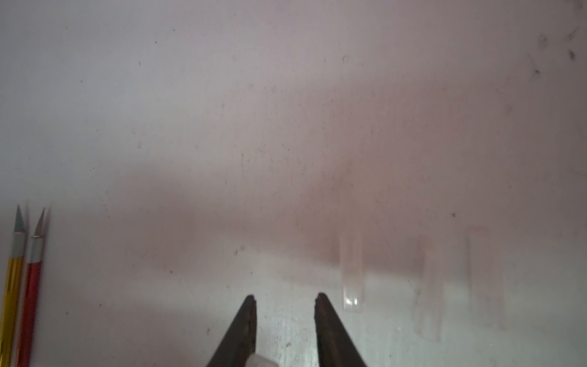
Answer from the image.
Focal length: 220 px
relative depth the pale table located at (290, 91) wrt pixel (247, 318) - 71 millimetres
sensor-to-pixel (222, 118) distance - 156 millimetres
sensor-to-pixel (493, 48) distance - 126 millimetres
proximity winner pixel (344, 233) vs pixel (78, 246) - pixel (344, 233)
